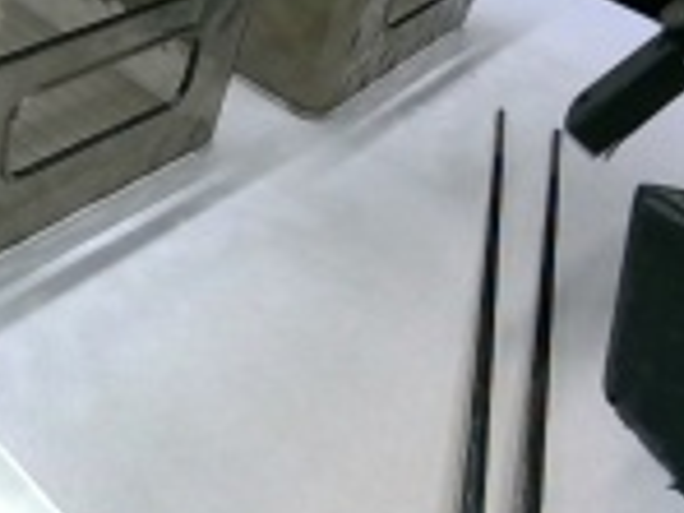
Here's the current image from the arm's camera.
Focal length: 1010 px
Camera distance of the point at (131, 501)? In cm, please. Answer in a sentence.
From the lens, the point at (131, 501) is about 25 centimeters away.
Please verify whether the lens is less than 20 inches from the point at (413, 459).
Yes
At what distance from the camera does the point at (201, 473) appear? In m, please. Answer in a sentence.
The camera sees the point at (201, 473) at a depth of 0.26 meters.
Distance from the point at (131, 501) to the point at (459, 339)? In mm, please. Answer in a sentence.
A straight line from the point at (459, 339) to the point at (131, 501) would be 129 millimeters long.
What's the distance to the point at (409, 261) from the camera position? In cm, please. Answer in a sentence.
The estimated depth of the point at (409, 261) from the camera is 36 centimeters.
